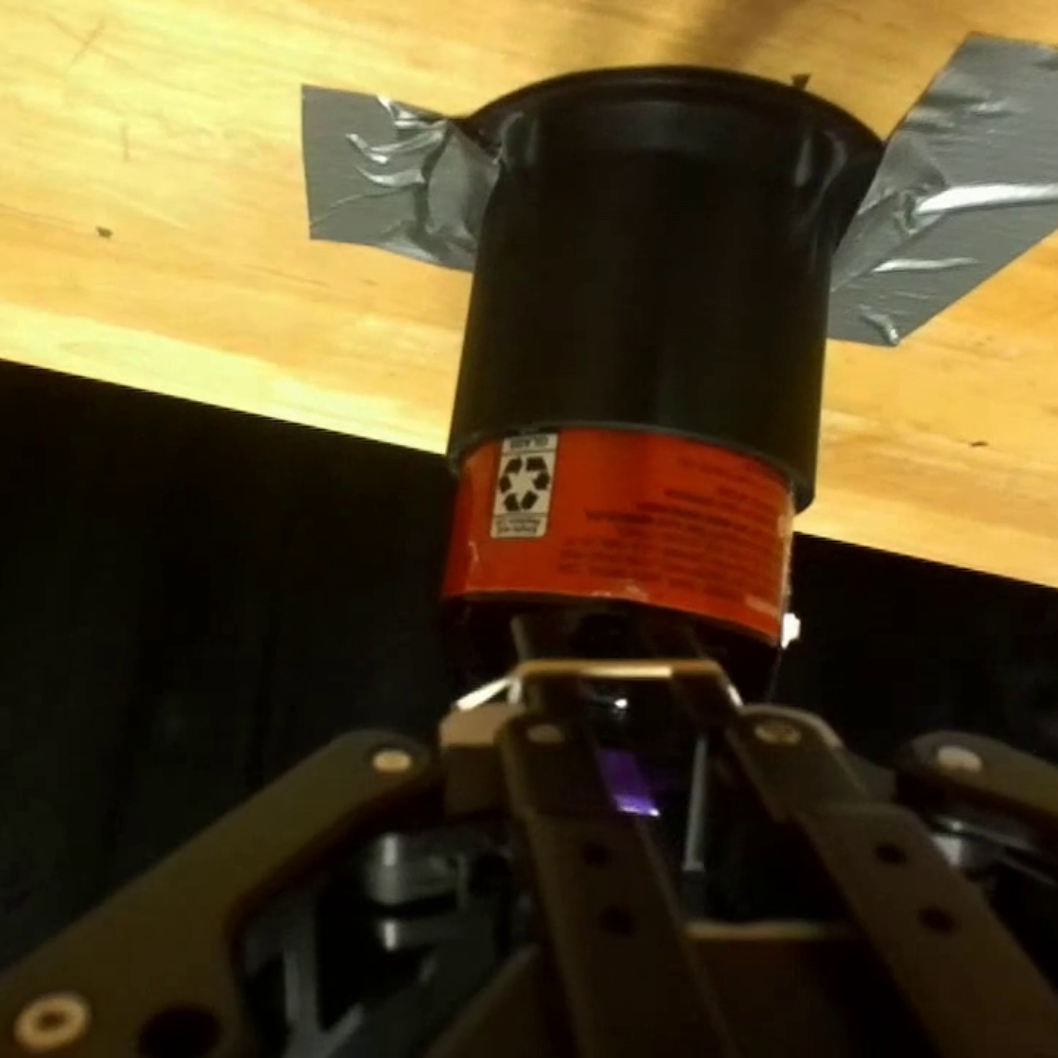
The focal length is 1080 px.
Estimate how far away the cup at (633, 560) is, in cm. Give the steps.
Actual span ≈ 6.7 cm
Edge pixels: (447, 552), (788, 568)
Span in the image = √((788 - 447)² + (568 - 552)²) = 341 px
Depth = focal length × actual span / span in the image = 1080 × 6.7 / 341 = 21.2 cm
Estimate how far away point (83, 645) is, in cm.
61.2
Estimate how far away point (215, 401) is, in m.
0.453
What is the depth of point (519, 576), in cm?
20.1
